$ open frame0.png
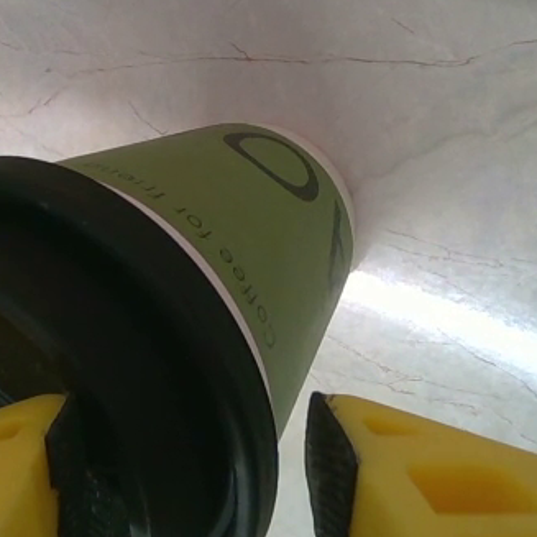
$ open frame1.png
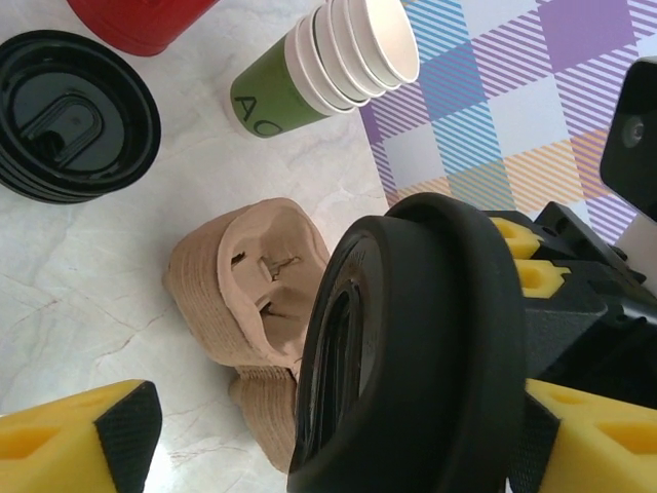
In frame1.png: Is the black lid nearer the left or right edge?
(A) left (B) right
(A) left
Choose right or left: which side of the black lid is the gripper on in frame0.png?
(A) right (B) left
(A) right
